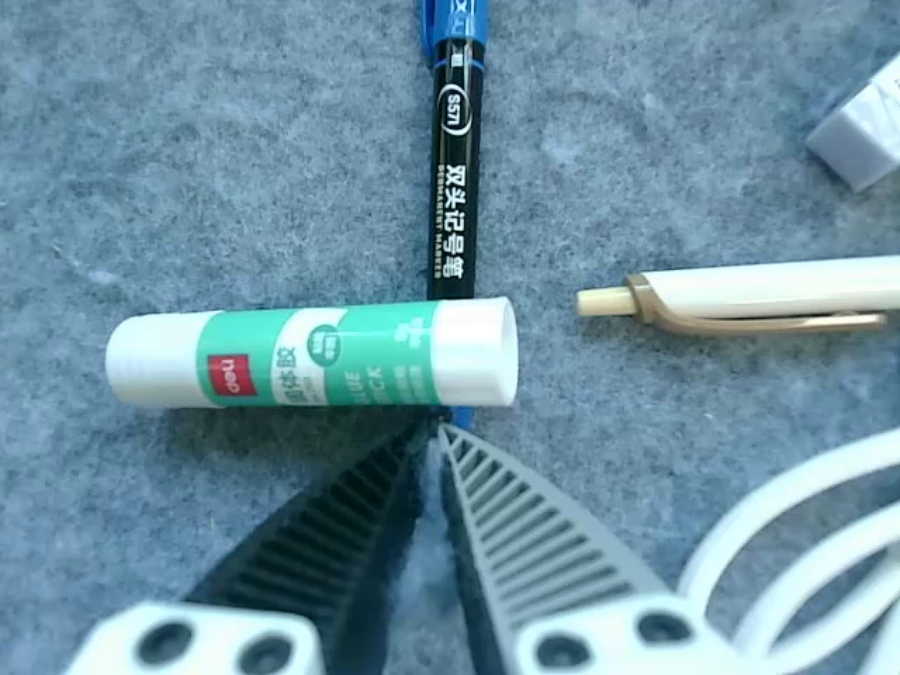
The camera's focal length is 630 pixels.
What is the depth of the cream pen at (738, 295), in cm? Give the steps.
Real size ≈ 1.3 cm
Opposite edges: (737, 266), (741, 332)
Apparent size = √((741 - 737)² + (332 - 266)²) = 66 px
Distance = focal length × real size / apparent size = 630 × 1.3 / 66 = 12.4 cm
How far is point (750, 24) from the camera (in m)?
0.140
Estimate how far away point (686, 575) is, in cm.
13.0
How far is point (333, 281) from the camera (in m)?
0.144
